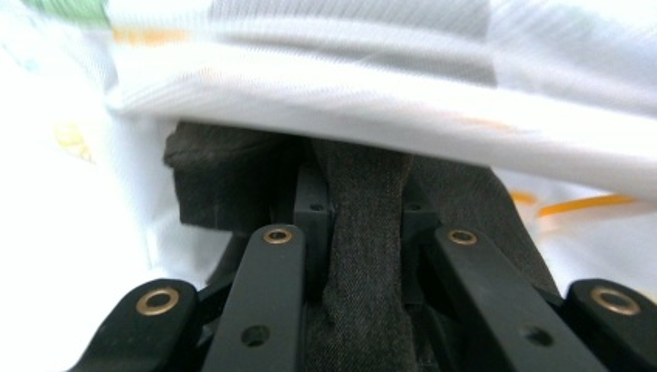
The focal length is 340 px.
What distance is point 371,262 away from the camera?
8.0cm

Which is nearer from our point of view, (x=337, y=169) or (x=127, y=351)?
(x=127, y=351)

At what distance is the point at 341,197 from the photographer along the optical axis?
0.09 m

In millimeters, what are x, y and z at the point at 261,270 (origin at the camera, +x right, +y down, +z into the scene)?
(-13, 16, 63)

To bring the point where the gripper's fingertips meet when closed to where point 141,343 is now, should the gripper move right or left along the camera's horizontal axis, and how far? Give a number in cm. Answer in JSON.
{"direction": "left", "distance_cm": 3.3}

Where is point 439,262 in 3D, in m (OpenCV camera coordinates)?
(0.024, 0.016, 0.072)

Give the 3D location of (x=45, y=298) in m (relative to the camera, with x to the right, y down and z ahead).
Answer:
(-0.125, 0.050, 0.148)

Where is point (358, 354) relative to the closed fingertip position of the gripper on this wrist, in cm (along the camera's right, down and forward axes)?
(0.2, 4.2, -3.4)

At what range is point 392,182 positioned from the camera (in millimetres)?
90

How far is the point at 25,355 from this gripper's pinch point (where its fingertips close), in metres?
0.15

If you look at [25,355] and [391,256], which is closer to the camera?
[391,256]

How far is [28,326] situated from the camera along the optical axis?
5.56 inches

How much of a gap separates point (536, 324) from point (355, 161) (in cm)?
5.7

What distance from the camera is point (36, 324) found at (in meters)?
0.14

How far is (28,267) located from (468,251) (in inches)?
7.31

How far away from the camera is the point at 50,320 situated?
14.4 cm

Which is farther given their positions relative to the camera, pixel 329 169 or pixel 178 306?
pixel 329 169

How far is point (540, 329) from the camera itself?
0.05 m

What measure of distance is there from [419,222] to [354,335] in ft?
0.10

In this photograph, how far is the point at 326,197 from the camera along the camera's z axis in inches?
3.44

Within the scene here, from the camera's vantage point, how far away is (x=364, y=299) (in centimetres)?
7.7

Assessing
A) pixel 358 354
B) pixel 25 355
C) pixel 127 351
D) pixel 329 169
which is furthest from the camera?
pixel 25 355

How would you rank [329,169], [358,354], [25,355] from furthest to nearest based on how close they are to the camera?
[25,355] → [329,169] → [358,354]

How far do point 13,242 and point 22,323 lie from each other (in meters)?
0.04

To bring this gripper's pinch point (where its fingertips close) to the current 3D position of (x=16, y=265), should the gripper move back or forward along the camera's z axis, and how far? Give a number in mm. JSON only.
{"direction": "forward", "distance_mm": 44}
